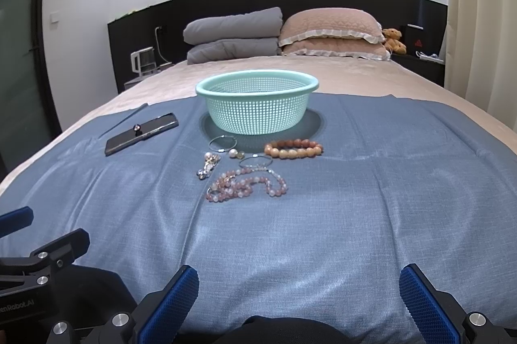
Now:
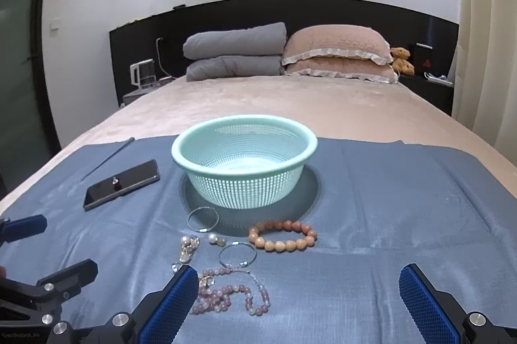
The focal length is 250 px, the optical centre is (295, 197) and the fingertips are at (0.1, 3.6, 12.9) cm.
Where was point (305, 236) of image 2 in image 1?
[313, 147]
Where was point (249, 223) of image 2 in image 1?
[264, 143]
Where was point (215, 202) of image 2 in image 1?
[232, 130]
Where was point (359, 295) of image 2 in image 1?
[364, 182]
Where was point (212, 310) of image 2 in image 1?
[236, 196]
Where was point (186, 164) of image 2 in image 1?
[209, 93]
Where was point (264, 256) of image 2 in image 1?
[279, 161]
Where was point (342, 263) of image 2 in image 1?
[346, 164]
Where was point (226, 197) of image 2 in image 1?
[243, 122]
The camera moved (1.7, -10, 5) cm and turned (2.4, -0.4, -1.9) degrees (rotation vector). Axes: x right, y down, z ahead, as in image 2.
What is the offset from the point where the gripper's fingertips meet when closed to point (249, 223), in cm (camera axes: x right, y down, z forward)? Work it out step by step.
Match in image 1: (264, 143)
Lens distortion: small
Without the rotation = (264, 143) rotated by (-2.4, 0.4, 1.9) degrees = (268, 153)
Parallax in y = 153 - 223 = -70 px
Pixels from centre = 153 - 197 = -44 px
Depth = (focal length × move down - pixels from centre × move ahead) / parallax = (250 × (-10) - (-44) × 5) / (-70) = (-2500 - (-220)) / (-70) = -2280 / (-70) = 32.6 cm
Right of the camera = (x - centre x) × depth / focal length = (249 - 295) × 32.6 / 250 = -6.0 cm
Down from the camera = (y - centre y) × depth / focal length = (223 - 197) × 32.6 / 250 = 3.4 cm
Offset = (right, down, depth) - fingertips = (-6.0, 3.4, 32.6) - (0.1, 3.6, 12.9) = (-6.1, -0.2, 19.7) cm
Would the fingertips close on that exact spot? no
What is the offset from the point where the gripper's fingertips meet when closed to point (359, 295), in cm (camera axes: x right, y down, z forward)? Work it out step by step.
Match in image 1: (364, 182)
Lens distortion: too large to triangulate
Estimated depth ≈ 23.2 cm
Right of the camera ≈ 6.5 cm
Down from the camera ≈ 9.9 cm
Offset = (right, down, depth) - fingertips = (6.5, 9.9, 23.2) - (0.1, 3.6, 12.9) = (6.4, 6.3, 10.3) cm
Would the fingertips close on that exact spot? no
